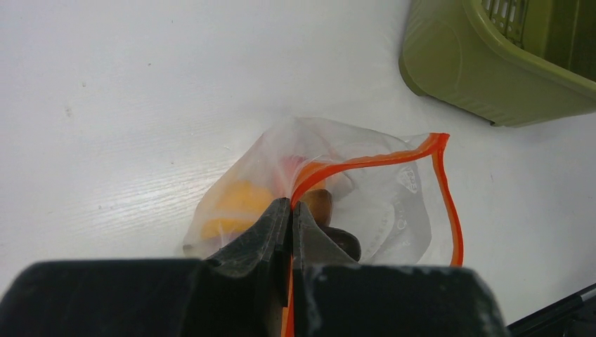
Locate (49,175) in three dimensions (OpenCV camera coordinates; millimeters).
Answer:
(-279, 3, 333)

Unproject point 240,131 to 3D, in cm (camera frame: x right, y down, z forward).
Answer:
(-7.8, -5.2, 38.9)

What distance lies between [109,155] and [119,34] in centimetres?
15.0

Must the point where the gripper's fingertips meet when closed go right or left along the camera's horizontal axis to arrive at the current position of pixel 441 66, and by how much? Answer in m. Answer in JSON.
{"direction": "right", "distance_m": 0.178}

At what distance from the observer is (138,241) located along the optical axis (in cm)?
34.6

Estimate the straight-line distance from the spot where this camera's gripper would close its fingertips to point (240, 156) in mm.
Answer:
248

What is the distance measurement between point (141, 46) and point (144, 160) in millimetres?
142

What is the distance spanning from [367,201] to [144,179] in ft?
0.901

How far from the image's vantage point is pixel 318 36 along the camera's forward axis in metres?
0.431

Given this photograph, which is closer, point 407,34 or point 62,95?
point 62,95

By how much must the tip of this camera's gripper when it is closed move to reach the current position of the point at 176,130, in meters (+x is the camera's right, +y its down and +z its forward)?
(-0.148, -0.068, 0.221)

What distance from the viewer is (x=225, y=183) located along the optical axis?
0.366 m

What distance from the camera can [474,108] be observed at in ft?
1.420

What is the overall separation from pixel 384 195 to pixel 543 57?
371 mm

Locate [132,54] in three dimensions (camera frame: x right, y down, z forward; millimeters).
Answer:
(-207, -144, 369)

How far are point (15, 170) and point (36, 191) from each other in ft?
0.101

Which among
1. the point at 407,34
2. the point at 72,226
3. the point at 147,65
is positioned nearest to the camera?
the point at 72,226

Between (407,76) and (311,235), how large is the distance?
1.346ft

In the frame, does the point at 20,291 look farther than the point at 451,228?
No

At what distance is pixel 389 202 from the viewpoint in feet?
1.326

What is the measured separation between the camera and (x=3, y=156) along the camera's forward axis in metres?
0.325

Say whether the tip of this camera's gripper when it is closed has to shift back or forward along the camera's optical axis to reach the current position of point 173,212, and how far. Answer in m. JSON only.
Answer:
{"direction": "forward", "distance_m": 0.209}

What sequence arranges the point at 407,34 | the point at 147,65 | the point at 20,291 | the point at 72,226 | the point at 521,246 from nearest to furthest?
the point at 20,291 → the point at 72,226 → the point at 147,65 → the point at 407,34 → the point at 521,246

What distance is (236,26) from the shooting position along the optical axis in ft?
1.326

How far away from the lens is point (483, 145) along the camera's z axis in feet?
1.559

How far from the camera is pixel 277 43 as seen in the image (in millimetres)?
415

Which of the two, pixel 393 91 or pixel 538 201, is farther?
pixel 538 201
